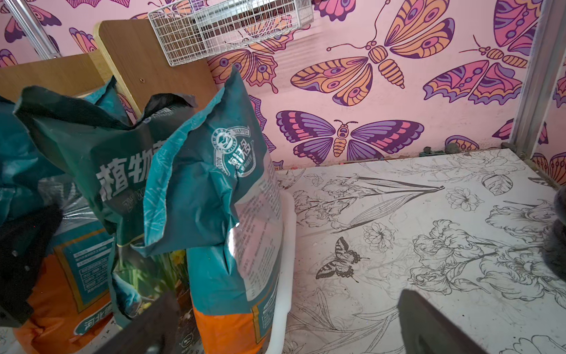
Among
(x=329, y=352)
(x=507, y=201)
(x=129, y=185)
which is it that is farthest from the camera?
(x=507, y=201)

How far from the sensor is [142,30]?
15.57 inches

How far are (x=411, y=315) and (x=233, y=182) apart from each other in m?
0.145

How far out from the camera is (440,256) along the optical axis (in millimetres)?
346

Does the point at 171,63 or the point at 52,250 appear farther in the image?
the point at 171,63

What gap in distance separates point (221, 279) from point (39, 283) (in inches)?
6.70

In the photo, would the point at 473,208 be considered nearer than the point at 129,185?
No

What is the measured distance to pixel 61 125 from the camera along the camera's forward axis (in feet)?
0.554

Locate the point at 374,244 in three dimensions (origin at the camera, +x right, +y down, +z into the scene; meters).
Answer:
(0.161, 0.110, 0.395)

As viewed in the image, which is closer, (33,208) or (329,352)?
(33,208)

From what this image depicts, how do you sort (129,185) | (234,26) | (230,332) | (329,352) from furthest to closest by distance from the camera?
(234,26) > (329,352) > (230,332) > (129,185)

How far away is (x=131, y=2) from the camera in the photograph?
23.16 inches

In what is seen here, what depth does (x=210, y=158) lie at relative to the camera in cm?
18.6

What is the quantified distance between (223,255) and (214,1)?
0.571 meters

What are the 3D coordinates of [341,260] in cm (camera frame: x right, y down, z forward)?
(10.1, 13.2, 38.8)

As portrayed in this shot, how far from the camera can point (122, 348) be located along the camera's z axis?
0.068 m

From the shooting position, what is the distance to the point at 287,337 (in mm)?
316

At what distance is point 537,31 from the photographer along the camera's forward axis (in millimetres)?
422

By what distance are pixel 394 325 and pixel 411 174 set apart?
32.6 cm

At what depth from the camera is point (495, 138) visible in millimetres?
533

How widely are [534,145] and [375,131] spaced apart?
336 millimetres

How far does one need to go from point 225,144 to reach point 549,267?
0.433 m

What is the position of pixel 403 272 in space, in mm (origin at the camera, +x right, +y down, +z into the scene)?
(184, 135, 343)
